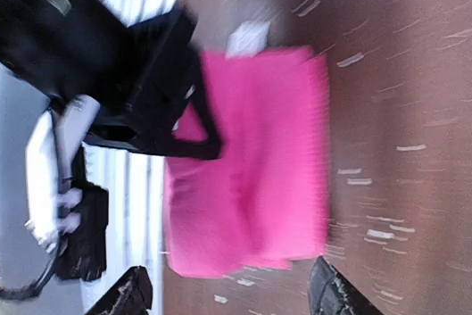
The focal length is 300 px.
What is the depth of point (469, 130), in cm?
16.4
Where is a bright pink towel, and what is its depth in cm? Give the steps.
Pixel: (250, 207)
Edge pixels: (245, 58), (247, 264)
Size in pixels = √((247 - 245)² + (264 - 58)²) = 206 px
Real size ≈ 16.1 cm
Depth = focal length × real size / size in pixels = 300 × 16.1 / 206 = 23.4 cm
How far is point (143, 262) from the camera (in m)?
0.284
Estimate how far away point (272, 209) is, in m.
0.216
